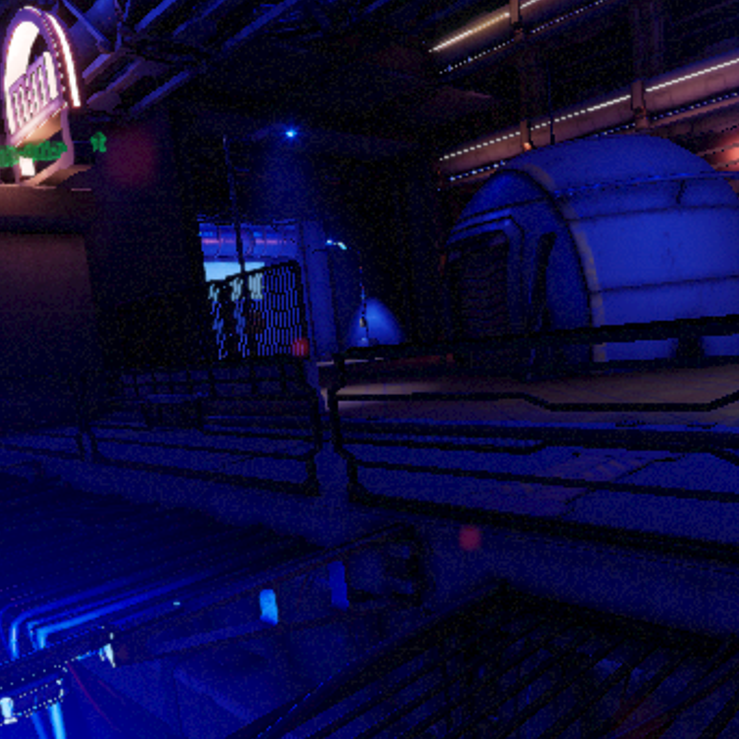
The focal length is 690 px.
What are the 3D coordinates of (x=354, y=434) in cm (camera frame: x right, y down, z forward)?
(-23, 104, 1057)

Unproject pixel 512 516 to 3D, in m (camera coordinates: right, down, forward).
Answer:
(0.95, 1.00, 4.54)

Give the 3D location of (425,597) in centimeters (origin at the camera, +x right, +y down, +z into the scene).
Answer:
(41, 169, 496)

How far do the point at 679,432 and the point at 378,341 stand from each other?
98.8 feet

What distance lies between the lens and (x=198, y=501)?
722 centimetres

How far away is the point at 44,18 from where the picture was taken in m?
16.4

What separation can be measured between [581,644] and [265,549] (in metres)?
2.87

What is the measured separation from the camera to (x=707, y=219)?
1442 cm

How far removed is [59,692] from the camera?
10.5 ft

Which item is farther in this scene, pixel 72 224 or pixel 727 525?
pixel 72 224

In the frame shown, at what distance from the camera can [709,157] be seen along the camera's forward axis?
25.8m

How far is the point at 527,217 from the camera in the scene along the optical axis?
1504cm

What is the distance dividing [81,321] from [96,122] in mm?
7045

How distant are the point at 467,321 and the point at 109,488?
1162 cm

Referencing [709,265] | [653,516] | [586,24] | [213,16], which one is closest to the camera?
[653,516]

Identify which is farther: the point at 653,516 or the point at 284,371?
the point at 284,371

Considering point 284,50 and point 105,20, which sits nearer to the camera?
point 105,20

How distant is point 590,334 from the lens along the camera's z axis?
13.0ft

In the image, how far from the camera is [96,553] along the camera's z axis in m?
6.15

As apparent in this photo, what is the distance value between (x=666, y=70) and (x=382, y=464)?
2624 cm

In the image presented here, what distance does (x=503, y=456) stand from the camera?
767cm

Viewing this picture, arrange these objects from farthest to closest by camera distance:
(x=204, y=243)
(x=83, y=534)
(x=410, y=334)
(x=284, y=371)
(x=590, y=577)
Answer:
(x=204, y=243), (x=410, y=334), (x=284, y=371), (x=83, y=534), (x=590, y=577)

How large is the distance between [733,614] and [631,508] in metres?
1.79
